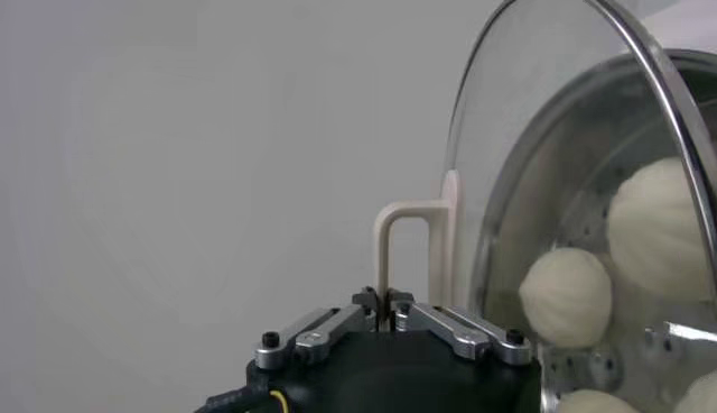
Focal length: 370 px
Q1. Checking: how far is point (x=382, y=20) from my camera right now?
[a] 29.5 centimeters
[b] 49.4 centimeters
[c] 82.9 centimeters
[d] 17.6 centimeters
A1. b

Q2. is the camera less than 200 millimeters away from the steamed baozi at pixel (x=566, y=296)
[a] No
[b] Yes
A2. a

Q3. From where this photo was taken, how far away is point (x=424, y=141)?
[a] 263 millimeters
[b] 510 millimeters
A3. b

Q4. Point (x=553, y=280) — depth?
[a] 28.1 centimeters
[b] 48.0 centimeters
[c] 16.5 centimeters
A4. a

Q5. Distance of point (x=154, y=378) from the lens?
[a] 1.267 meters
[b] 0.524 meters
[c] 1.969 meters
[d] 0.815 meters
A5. b

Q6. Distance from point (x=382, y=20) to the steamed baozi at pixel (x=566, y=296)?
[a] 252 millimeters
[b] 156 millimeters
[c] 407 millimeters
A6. c

